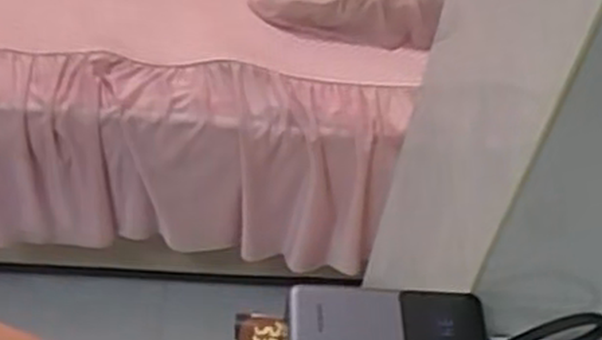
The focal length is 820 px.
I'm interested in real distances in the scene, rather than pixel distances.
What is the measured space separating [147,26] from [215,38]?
97 millimetres

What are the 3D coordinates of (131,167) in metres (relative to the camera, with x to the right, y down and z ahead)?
(-0.236, -0.004, 1.132)

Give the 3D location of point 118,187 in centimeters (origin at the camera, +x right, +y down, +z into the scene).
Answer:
(-25.9, 2.5, 115.8)

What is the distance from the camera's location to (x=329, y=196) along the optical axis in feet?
3.782

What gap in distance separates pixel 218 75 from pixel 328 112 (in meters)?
0.156

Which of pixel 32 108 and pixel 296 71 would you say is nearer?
pixel 32 108

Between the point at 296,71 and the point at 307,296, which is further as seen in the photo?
the point at 296,71

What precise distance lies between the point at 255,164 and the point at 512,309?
58.4cm

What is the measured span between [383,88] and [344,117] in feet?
0.307

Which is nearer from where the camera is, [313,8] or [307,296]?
[307,296]

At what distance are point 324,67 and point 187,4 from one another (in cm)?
23.0

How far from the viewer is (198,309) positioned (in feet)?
4.790

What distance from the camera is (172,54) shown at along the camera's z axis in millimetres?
1111

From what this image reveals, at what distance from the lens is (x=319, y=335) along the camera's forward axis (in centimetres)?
51.7

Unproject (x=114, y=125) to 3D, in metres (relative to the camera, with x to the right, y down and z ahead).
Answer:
(-0.245, -0.058, 1.077)

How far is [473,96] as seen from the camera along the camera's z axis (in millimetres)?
1091

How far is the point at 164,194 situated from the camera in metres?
1.162

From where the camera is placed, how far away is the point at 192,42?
3.798ft

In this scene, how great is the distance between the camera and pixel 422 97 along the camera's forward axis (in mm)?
1120

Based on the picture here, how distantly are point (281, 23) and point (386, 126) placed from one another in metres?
0.232

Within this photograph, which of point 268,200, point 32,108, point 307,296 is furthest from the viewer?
point 268,200

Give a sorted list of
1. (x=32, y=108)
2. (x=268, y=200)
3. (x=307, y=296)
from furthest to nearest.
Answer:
(x=268, y=200), (x=32, y=108), (x=307, y=296)

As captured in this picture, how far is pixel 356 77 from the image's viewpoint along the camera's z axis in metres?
1.152
